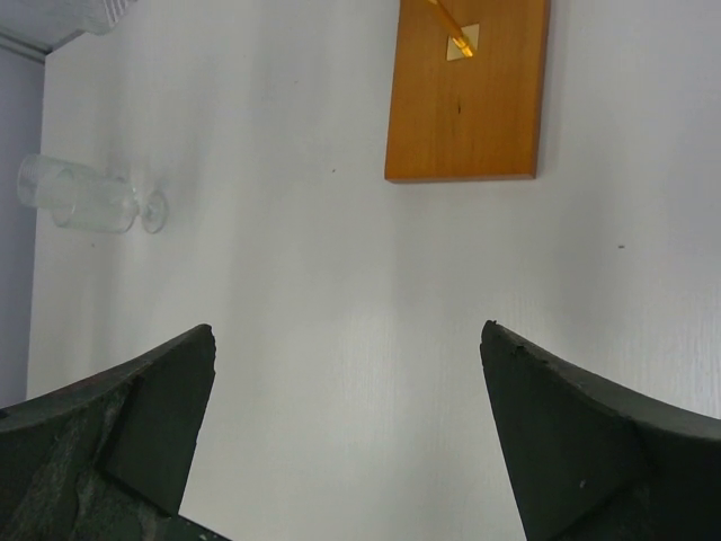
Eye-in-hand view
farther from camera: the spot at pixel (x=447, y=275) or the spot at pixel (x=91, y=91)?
The spot at pixel (x=91, y=91).
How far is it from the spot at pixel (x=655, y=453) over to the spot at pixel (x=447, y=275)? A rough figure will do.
Roughly 30 cm.
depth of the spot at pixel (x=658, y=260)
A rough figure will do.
Roughly 28 cm.
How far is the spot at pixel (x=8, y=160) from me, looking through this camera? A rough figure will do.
Roughly 81 cm.
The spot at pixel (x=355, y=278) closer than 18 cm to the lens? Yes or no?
No.
